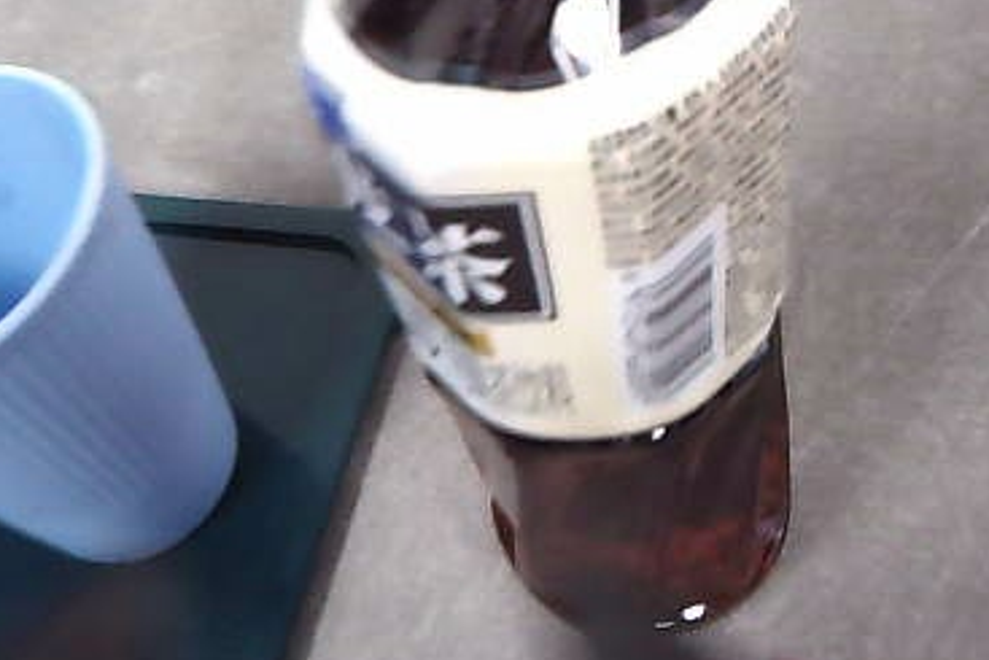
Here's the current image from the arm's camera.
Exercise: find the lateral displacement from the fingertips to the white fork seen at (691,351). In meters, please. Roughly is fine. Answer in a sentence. I don't see a white fork.
At which pixel can you see a dark bottle, and how far away, in meters? (586,208), 0.15 m
